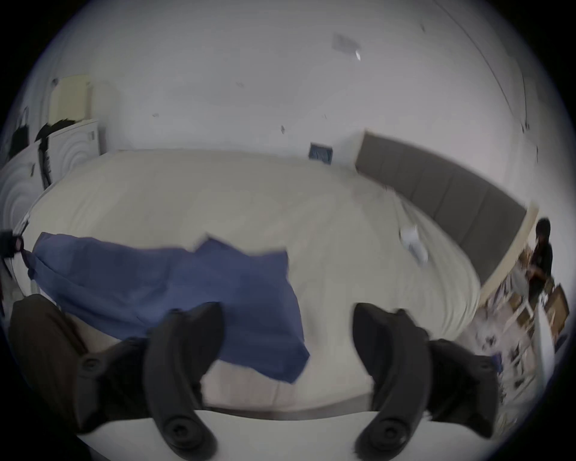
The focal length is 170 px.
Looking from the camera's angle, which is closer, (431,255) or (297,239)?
(297,239)

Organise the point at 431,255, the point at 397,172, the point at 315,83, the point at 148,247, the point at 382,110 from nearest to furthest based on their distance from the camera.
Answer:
the point at 148,247, the point at 431,255, the point at 397,172, the point at 315,83, the point at 382,110

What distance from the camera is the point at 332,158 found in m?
1.227

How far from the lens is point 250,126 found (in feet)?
3.346

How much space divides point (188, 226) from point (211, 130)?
1.014 meters

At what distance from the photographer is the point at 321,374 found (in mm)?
159

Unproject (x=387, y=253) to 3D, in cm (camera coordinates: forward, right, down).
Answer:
(38.4, 25.3, 5.8)

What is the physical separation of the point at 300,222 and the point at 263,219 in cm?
8.7

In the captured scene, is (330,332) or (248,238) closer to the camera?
(330,332)

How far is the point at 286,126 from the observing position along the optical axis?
3.461 feet

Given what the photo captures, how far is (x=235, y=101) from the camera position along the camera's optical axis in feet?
2.953

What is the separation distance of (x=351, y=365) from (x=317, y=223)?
321mm

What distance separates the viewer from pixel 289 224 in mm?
394

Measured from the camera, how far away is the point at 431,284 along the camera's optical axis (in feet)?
1.019

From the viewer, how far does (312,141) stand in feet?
3.731

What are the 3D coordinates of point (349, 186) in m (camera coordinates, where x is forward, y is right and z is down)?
(0.713, 0.272, -0.198)

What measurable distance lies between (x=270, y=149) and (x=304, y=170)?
1.639 feet

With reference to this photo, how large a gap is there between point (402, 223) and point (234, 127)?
3.758ft

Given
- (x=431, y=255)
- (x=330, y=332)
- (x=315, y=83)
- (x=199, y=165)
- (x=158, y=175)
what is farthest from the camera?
(x=315, y=83)

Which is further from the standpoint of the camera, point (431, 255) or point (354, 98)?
point (354, 98)

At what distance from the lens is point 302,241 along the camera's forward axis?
1.163ft

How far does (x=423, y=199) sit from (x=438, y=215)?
0.112m

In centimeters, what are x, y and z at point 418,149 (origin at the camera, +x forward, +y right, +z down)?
(59.3, 61.7, -38.6)
